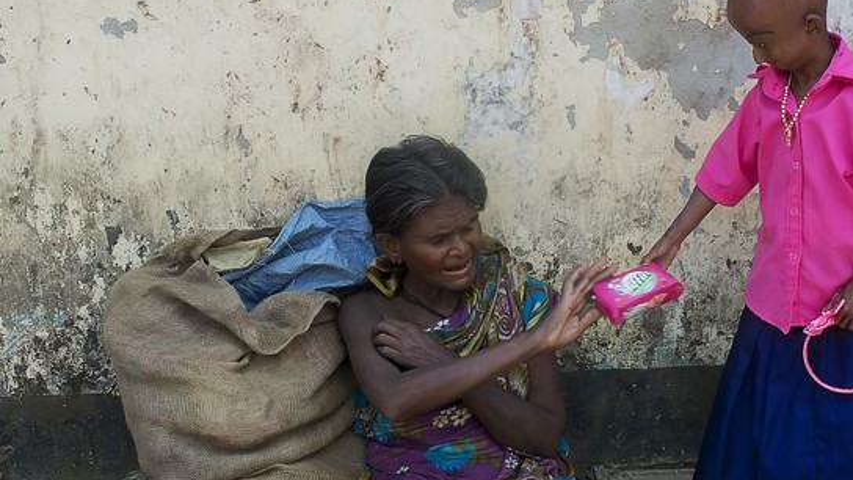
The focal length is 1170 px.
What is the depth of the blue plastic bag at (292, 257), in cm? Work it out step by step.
Opposite edges: (221, 274), (373, 242)
Actual span ≈ 38.0 cm
Apparent span = sqrt((373 - 221)^2 + (274 - 242)^2) = 155 px
Depth = focal length * actual span / apparent span = 1170 * 38.0 / 155 = 286.8 cm
